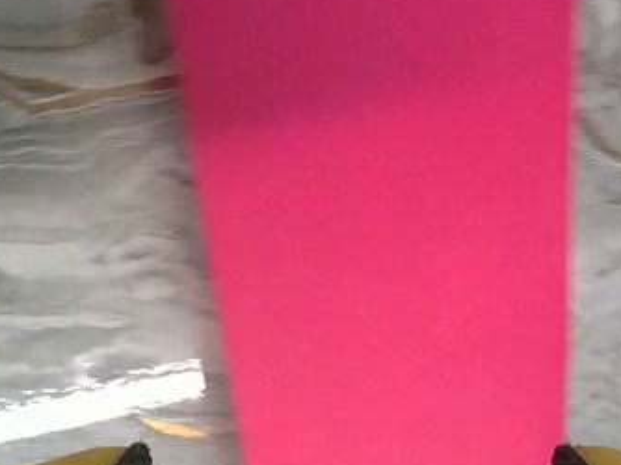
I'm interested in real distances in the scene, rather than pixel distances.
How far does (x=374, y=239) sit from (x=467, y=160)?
0.03m

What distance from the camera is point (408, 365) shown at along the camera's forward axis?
175 mm

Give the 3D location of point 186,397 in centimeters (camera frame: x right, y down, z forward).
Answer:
(-2.8, 3.7, 16.9)

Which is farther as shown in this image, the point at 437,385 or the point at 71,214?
the point at 437,385

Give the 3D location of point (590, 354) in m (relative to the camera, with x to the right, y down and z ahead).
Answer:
(0.085, 0.037, 0.218)

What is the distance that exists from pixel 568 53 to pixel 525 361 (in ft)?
0.27

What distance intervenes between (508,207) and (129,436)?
0.340ft

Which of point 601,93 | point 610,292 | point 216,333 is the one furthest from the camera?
point 610,292

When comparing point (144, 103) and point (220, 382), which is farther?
point (220, 382)

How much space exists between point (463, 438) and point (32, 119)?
128 millimetres

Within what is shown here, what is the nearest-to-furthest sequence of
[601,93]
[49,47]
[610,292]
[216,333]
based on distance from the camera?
[49,47] → [216,333] → [601,93] → [610,292]

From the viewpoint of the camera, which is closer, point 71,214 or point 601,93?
point 71,214

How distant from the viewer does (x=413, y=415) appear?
17.9 centimetres

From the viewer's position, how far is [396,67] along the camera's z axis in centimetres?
15.4

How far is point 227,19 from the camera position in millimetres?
136

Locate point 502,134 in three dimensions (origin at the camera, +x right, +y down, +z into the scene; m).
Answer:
(0.046, -0.023, 0.172)

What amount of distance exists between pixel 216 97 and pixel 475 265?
77 mm

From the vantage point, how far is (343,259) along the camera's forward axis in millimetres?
160

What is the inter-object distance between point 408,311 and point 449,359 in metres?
0.02

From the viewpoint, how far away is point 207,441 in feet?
0.57

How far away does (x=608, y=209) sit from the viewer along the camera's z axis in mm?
206

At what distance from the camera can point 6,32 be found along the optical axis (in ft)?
0.44

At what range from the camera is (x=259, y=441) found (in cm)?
16.3
